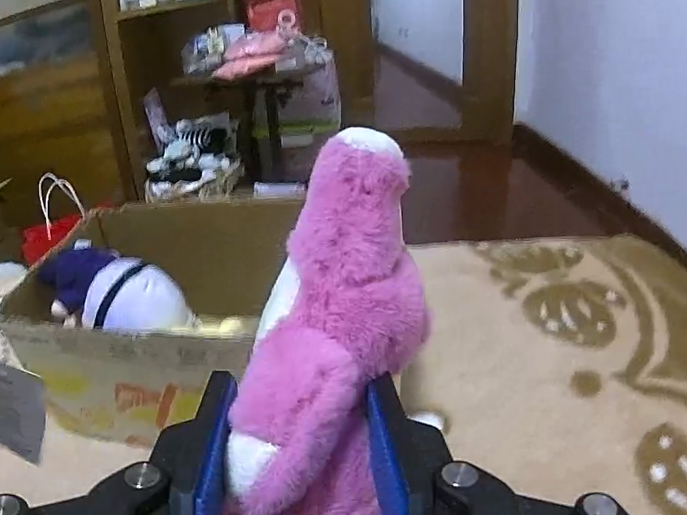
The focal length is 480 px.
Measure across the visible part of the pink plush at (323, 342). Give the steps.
Real span ≈ 4.0 cm
Edges: (260, 327), (408, 364)
Span in pixels = √((408 - 260)² + (364 - 327)²) = 153 px
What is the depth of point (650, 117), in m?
1.091
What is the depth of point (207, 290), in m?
0.385
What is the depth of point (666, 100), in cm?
100.1
